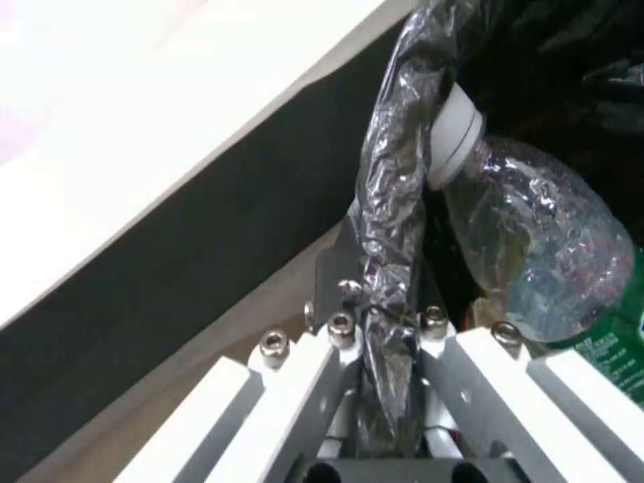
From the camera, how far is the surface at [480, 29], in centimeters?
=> 12.0cm.
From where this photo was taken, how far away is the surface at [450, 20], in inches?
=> 4.4in.
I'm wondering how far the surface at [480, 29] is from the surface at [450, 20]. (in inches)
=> 0.7in.
